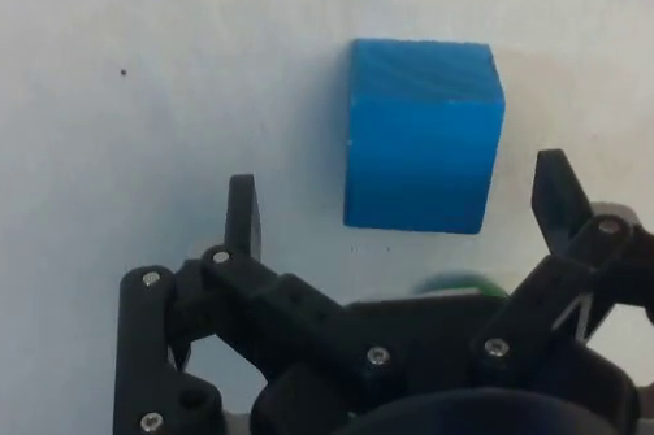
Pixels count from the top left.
[request] Determine whether the blue cube is narrower than 0.8 in.
[reply] No
[request] Measure the blue cube for me, longest side. Use inches.
[reply] Approx. 2.7 in
[request] Report the depth value at the blue cube. Use inches.
[reply] Approx. 9.8 in
